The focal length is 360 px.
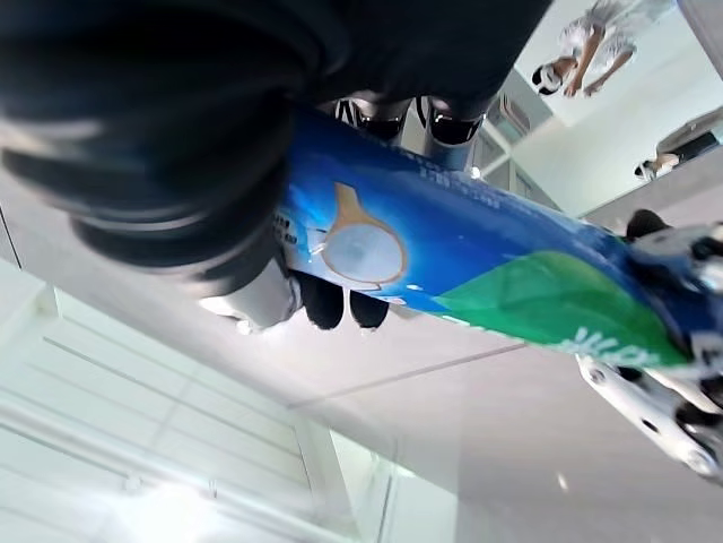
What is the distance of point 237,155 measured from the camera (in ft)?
0.221

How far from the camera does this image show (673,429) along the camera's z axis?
0.421 feet

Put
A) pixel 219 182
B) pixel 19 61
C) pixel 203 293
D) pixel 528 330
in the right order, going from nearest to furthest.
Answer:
pixel 19 61, pixel 219 182, pixel 203 293, pixel 528 330

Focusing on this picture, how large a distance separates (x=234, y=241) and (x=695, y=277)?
140 mm

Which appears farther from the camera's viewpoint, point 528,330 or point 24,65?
point 528,330

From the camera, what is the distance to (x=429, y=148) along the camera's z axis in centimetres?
12.9

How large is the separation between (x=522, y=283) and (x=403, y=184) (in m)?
0.045

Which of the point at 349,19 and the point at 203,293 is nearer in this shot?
the point at 349,19

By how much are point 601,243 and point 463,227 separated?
0.053 metres

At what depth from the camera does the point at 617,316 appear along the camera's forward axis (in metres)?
0.132

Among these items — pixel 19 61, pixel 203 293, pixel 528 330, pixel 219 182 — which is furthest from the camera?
pixel 528 330

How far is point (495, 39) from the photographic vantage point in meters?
0.077

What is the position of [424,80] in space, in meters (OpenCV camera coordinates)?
(0.020, -0.052, 0.090)

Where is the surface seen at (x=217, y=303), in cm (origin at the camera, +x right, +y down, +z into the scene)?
(-3.6, 0.4, 10.0)

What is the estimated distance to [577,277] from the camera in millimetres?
128

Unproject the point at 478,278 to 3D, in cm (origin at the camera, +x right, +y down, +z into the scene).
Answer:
(3.6, -0.3, 9.8)

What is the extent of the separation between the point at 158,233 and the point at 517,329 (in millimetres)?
129

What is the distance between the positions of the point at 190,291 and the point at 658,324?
154 millimetres

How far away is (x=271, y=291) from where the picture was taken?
0.356 feet

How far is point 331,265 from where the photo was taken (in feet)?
0.437

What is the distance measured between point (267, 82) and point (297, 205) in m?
0.056

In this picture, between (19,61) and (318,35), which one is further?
(318,35)

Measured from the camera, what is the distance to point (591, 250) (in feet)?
0.395
